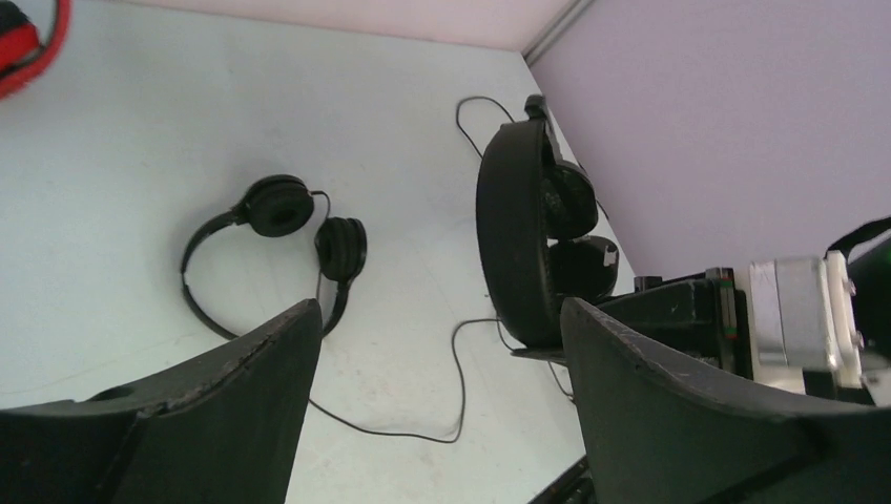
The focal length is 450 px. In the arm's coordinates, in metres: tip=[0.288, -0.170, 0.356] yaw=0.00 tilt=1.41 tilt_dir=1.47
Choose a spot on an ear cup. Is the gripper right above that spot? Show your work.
Ear cup: at (567, 189)
Spot straight below the gripper: (248, 429)
Gap right in the picture ≈ 0.159 m
Gap up in the picture ≈ 0.157 m
Picture right, in the arm's axes = (cos(yaw), sin(yaw)) = (cos(0.00), sin(0.00)) = (1.000, 0.000)
Picture up, in the arm's axes = (-sin(yaw), cos(yaw)) = (0.000, 1.000)
Move = gap right * picture right + gap up * picture up = 0.159 * (1.000, 0.000) + 0.157 * (0.000, 1.000) = (0.159, 0.157) m
New position = tip + move = (0.288, -0.170) + (0.159, 0.157) = (0.447, -0.013) m
Distance to move = sqrt(0.159^2 + 0.157^2) = 0.223 m
Lined up (within 0.02 m)? 0.223 >= 0.02, so no
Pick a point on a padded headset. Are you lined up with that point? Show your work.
Padded headset: at (276, 205)
Spot straight below the gripper: (248, 429)
Gap right in the picture ≈ -0.024 m (measured parallel to the ground, though from here the point appears right of the landing spot)
Gap up in the picture ≈ 0.201 m
Picture right, in the arm's axes = (cos(yaw), sin(yaw)) = (cos(0.00), sin(0.00)) = (1.000, 0.000)
Picture up, in the arm's axes = (-sin(yaw), cos(yaw)) = (0.000, 1.000)
Move = gap right * picture right + gap up * picture up = -0.024 * (1.000, 0.000) + 0.201 * (0.000, 1.000) = (-0.024, 0.201) m
New position = tip + move = (0.288, -0.170) + (-0.024, 0.201) = (0.264, 0.031) m
Distance to move = sqrt((-0.024)^2 + 0.201^2) = 0.202 m
Lined up (within 0.02 m)? 0.202 >= 0.02, so no
